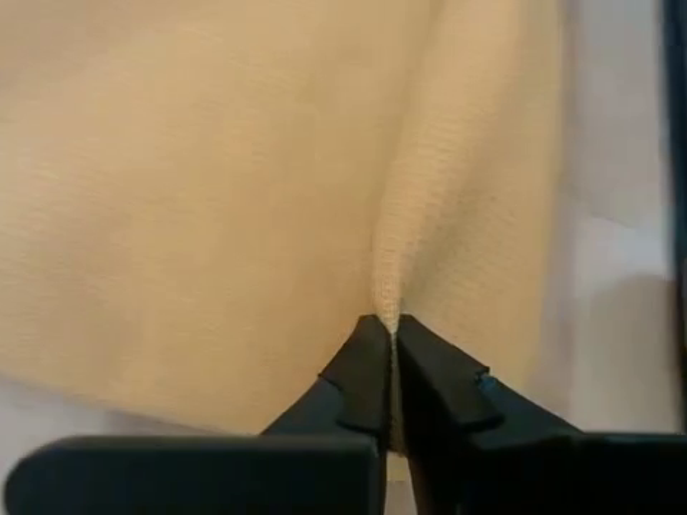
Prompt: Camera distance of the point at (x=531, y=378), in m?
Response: 0.154

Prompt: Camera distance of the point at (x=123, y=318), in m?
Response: 0.127

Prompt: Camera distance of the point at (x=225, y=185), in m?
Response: 0.148

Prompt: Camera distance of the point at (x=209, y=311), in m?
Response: 0.134

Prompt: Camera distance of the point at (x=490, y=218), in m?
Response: 0.145

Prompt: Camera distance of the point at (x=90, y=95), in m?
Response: 0.147

